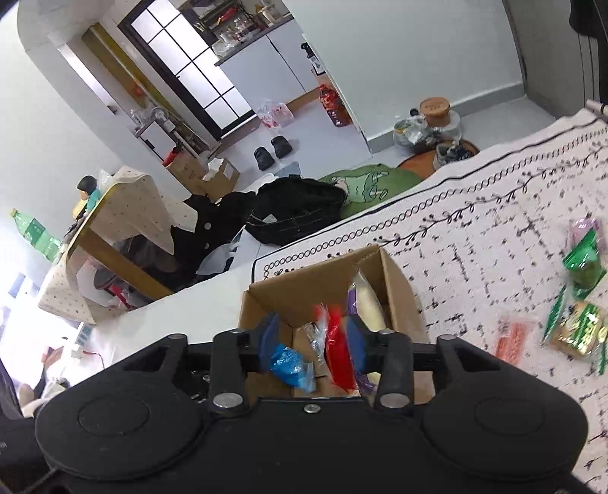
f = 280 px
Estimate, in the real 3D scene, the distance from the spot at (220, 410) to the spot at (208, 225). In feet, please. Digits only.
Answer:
4.6
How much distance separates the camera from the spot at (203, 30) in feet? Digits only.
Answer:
6.4
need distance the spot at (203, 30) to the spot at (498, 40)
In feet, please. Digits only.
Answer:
8.2
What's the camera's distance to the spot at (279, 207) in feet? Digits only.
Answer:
3.4
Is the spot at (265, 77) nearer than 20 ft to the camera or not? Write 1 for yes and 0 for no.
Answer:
1
